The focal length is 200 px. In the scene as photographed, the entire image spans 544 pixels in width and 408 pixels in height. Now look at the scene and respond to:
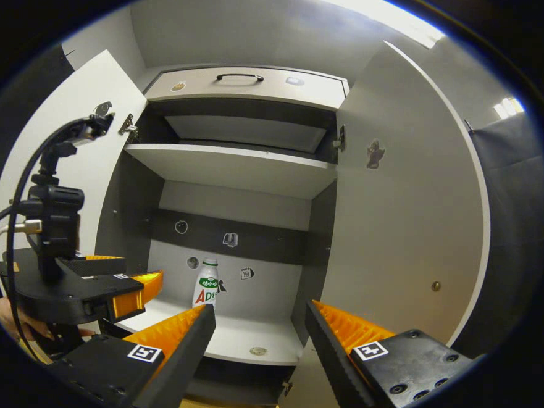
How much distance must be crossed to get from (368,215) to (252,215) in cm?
38.2

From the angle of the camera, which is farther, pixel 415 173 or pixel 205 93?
pixel 205 93

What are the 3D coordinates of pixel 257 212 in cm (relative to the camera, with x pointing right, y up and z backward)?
(-4.3, -2.6, -56.7)

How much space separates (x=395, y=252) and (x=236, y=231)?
0.45m

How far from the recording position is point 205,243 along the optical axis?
20.90 inches

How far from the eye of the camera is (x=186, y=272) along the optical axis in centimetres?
50.5

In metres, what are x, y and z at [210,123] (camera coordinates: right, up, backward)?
(-0.169, 0.263, -0.500)

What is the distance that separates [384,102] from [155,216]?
644 millimetres

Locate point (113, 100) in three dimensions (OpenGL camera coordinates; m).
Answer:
(-0.303, 0.245, -0.237)

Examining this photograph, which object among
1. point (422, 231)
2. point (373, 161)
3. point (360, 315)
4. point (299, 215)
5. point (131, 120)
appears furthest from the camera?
point (299, 215)

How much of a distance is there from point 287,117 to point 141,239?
54.2cm

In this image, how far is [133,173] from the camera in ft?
1.31

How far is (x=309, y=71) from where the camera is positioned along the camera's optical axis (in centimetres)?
39.3

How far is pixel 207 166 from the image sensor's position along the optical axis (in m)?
0.44

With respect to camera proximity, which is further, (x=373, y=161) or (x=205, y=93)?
(x=205, y=93)

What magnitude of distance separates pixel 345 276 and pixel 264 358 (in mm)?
263

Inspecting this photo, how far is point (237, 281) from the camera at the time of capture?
1.690ft

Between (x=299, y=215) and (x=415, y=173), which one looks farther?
(x=299, y=215)

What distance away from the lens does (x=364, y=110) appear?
0.25m

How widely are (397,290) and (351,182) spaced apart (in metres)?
0.20

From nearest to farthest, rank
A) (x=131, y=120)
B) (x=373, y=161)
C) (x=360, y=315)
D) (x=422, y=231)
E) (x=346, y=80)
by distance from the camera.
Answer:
(x=422, y=231) → (x=360, y=315) → (x=373, y=161) → (x=131, y=120) → (x=346, y=80)

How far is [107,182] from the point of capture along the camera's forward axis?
29.6cm

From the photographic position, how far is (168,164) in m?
0.44
